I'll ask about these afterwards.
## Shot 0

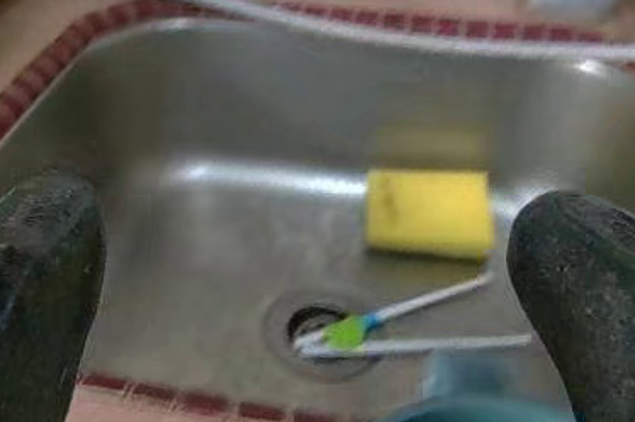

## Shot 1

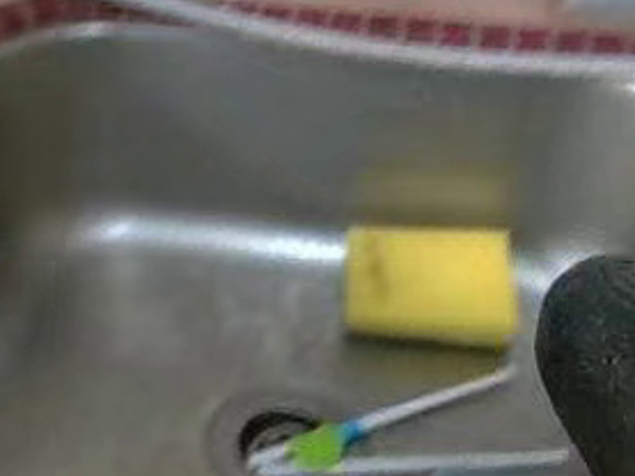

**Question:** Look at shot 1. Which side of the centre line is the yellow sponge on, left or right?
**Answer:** right

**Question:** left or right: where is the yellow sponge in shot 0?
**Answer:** right

